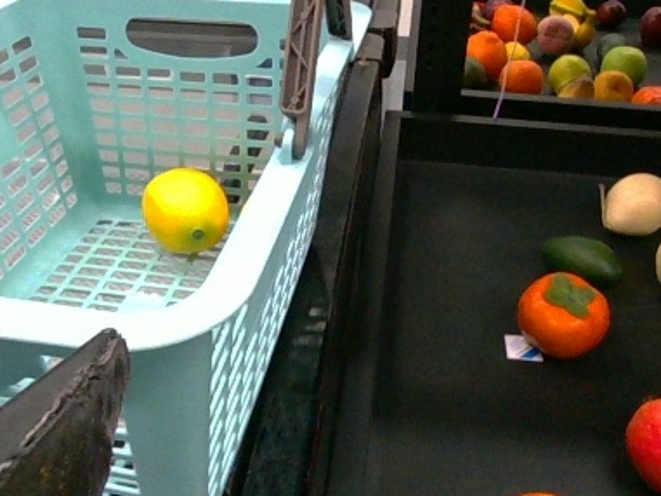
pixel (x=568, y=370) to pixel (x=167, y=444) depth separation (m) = 0.409
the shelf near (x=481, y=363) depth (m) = 0.679
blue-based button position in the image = not in view
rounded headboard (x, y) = rounded headboard not visible
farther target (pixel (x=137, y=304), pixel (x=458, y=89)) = pixel (x=458, y=89)
